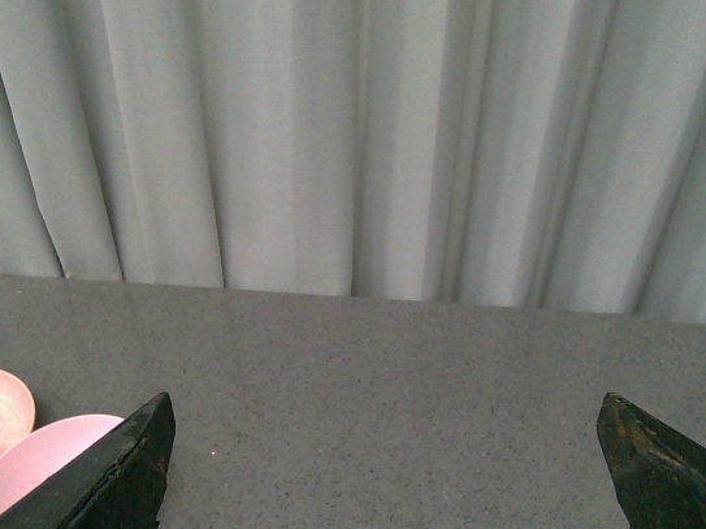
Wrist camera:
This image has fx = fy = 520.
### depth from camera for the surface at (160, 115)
about 22.5 in

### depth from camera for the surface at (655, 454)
about 3.3 in

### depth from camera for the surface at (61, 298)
about 26.2 in

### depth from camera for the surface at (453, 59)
about 22.0 in

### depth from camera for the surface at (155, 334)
about 23.6 in

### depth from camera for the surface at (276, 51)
about 21.4 in

